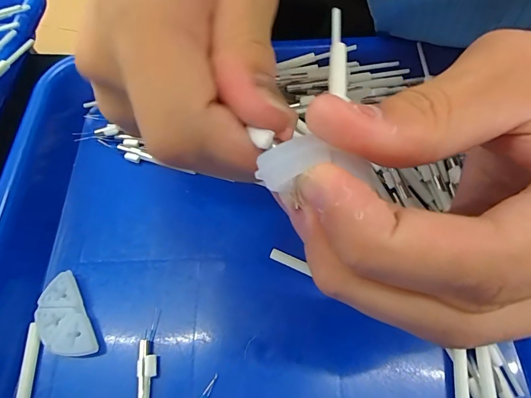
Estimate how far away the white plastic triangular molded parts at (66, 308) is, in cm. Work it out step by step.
Endpoints: (59, 273), (89, 355)
True span ≈ 3.9 cm
Apparent span = √((89 − 59)² + (355 − 273)²) = 87 px
Focal length ≈ 370 px
Distance from the camera = focal length × true span / apparent span = 370 × 3.9 / 87 = 16.6 cm
